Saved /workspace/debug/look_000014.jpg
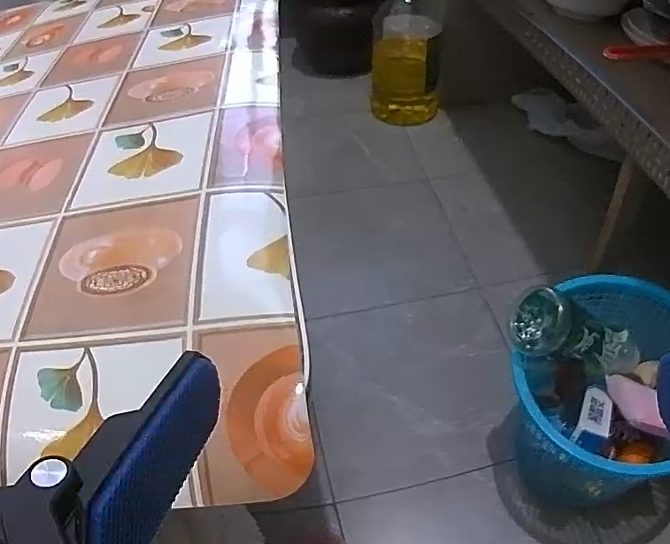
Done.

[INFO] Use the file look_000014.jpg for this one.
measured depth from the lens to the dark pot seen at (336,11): 46.6 in.
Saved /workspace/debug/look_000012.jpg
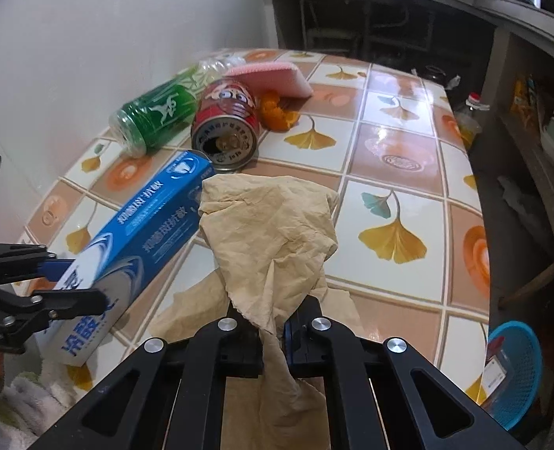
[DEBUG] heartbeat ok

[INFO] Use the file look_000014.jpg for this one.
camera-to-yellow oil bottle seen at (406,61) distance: 42.5 in.
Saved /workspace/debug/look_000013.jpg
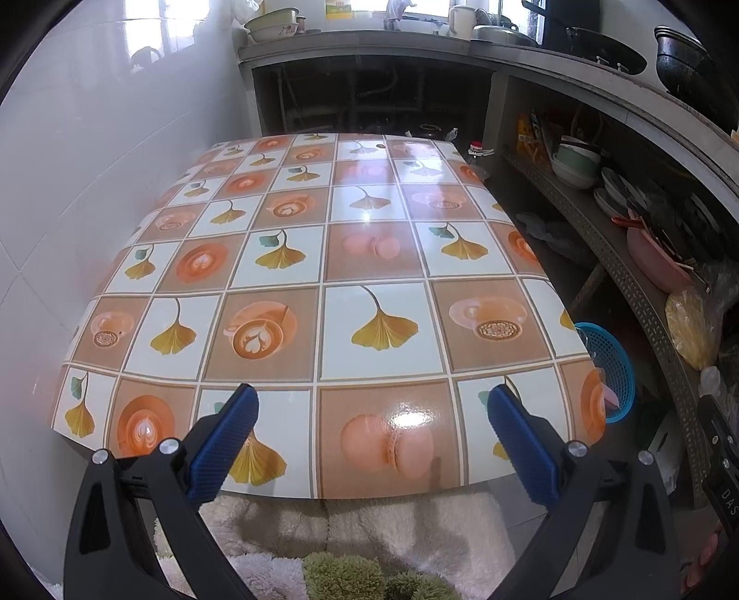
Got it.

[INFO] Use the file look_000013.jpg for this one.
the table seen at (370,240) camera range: 11.5 in.
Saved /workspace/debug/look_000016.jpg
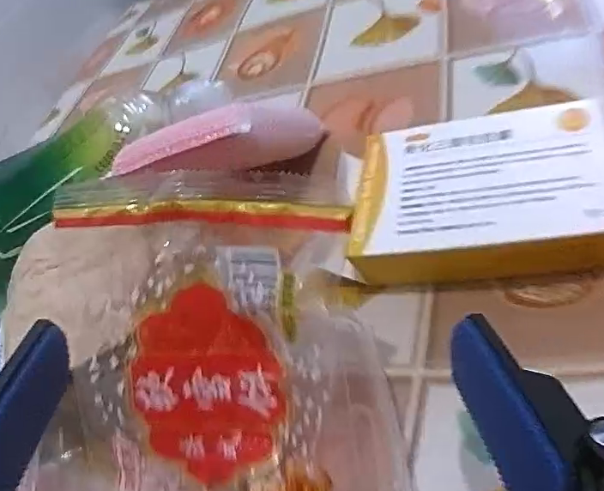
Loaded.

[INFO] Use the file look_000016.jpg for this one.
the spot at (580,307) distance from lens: 7.3 in.
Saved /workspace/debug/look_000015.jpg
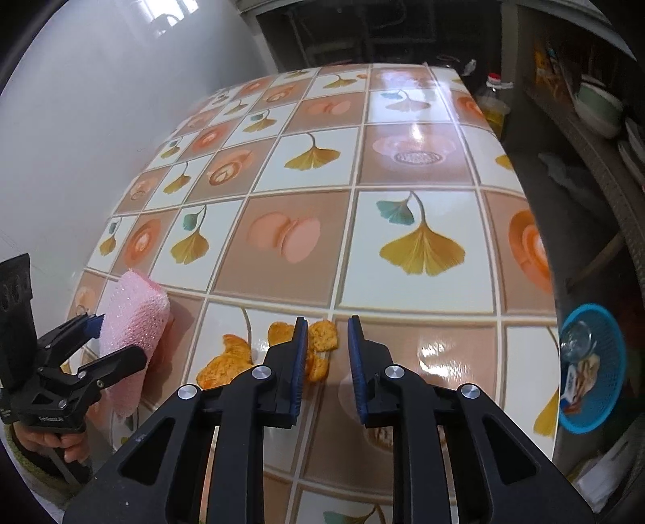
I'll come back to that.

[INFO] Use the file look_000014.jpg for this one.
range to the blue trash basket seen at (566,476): 20.0 in.
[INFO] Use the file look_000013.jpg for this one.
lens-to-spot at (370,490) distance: 5.8 in.
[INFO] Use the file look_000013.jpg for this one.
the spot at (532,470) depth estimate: 2.5 in.
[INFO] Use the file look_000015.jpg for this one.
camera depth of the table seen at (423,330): 4.6 in.
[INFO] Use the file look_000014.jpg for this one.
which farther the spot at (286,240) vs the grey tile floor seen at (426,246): The grey tile floor seen at (426,246).
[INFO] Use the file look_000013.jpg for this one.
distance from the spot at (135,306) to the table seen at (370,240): 10.6 in.
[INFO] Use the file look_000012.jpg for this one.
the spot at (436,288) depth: 5.1 in.
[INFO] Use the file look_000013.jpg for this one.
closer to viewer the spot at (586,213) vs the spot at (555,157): The spot at (586,213).
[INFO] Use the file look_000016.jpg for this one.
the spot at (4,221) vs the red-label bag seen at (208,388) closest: The red-label bag seen at (208,388).
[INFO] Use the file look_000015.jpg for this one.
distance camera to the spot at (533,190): 24.4 in.
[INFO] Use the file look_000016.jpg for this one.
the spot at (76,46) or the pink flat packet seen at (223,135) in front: The pink flat packet seen at (223,135).
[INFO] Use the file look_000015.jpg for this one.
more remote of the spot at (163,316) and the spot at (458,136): The spot at (458,136).
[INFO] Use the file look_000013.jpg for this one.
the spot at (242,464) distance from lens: 6.0 in.
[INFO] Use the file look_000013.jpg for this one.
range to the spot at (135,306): 9.1 in.
